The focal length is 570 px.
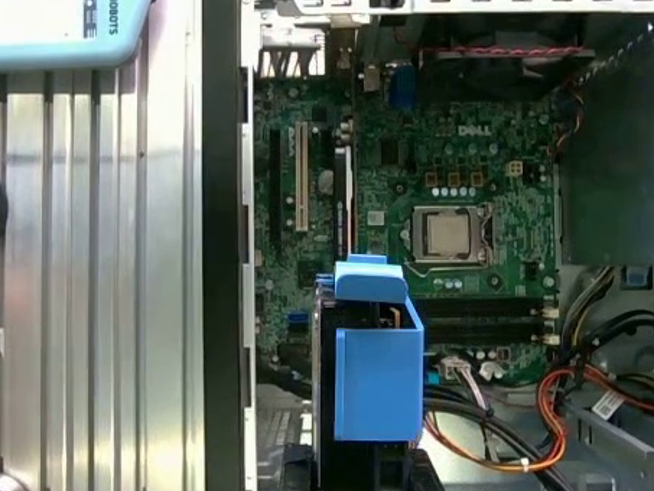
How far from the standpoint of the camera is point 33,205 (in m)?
0.473

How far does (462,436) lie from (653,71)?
302mm

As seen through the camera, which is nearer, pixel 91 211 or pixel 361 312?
pixel 361 312

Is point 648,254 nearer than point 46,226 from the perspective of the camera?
Yes

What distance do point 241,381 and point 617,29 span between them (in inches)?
11.68

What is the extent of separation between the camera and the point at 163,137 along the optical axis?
47.6 cm

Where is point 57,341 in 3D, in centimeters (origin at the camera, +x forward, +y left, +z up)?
(47.0, 22.4, -8.0)

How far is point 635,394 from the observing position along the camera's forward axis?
0.448 metres

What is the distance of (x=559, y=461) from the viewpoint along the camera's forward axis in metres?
0.409

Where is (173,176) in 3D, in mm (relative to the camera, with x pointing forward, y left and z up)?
(475, 128, 57)

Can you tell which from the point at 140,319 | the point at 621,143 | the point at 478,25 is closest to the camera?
the point at 478,25

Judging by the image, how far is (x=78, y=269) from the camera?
47.2 cm

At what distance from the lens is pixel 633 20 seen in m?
0.319

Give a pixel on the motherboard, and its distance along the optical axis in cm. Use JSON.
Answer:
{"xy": [439, 178], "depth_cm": 45.7}

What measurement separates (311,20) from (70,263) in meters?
0.286

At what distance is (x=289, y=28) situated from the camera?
1.160 ft

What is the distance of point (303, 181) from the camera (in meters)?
0.444

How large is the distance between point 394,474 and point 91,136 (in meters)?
0.428
